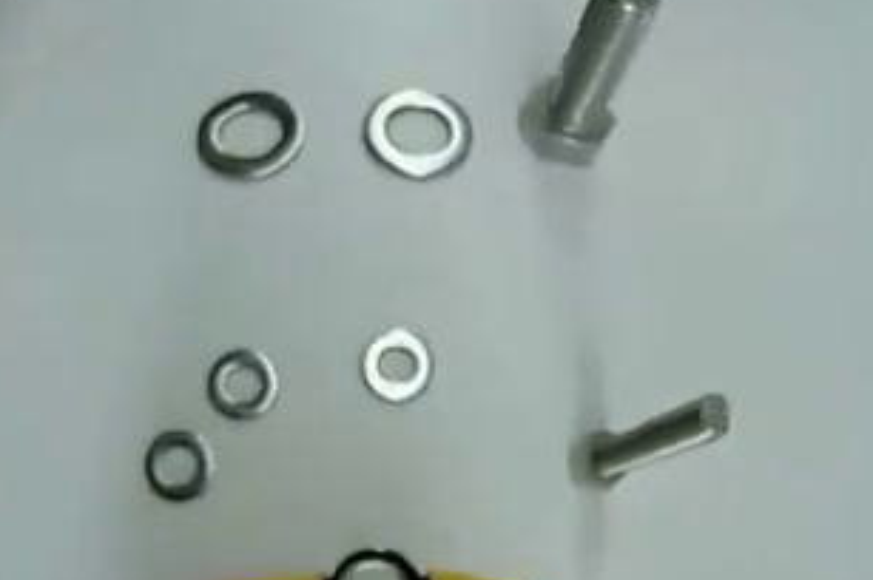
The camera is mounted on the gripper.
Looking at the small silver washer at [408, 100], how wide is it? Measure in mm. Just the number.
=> 33
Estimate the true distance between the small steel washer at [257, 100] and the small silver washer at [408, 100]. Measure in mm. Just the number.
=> 51
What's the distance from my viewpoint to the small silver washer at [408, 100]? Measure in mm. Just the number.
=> 195
